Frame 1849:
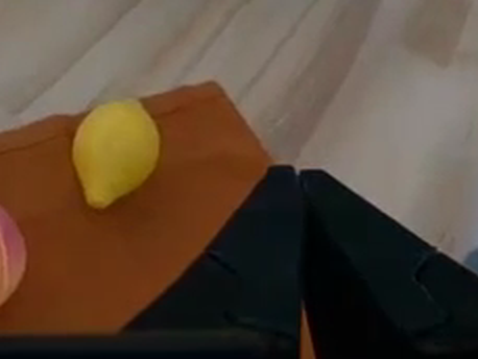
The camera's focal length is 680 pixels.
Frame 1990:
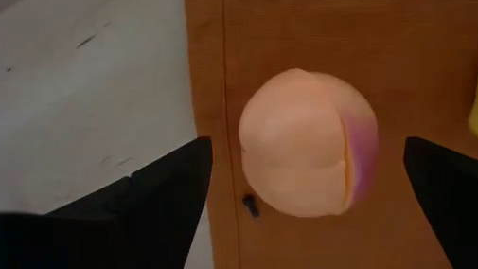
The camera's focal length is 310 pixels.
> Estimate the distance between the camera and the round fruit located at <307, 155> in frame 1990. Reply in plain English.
It's roughly 0.093 meters from the lens.
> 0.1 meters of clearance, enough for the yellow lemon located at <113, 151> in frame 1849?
Yep
